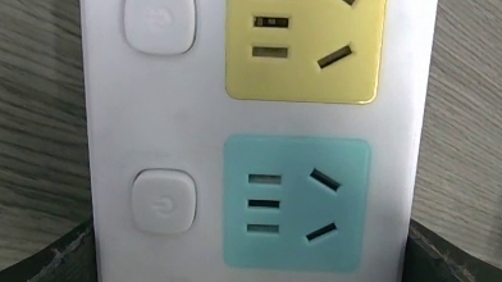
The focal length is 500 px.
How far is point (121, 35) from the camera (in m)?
0.11
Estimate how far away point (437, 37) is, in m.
0.20
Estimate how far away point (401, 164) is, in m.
0.12
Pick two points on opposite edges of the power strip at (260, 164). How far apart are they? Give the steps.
Physical span ≈ 7.5 cm
Opposite edges: (91, 164), (415, 164)
Span in pixels = 415 − 91 = 324 px
